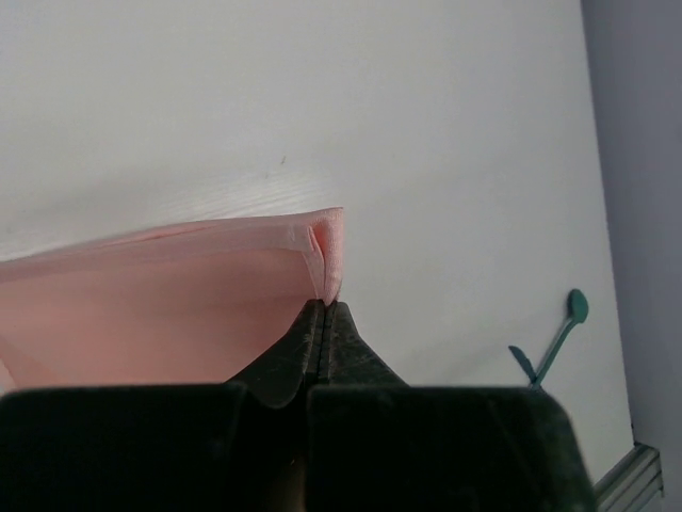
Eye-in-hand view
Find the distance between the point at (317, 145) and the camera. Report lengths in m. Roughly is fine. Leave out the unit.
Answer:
0.34
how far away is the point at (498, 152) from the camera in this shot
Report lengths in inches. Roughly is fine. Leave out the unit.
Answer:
18
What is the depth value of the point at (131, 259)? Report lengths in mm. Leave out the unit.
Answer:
244
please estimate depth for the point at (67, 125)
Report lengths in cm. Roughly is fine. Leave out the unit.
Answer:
25
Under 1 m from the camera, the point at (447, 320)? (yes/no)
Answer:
yes
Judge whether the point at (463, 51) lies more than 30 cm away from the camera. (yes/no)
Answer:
yes
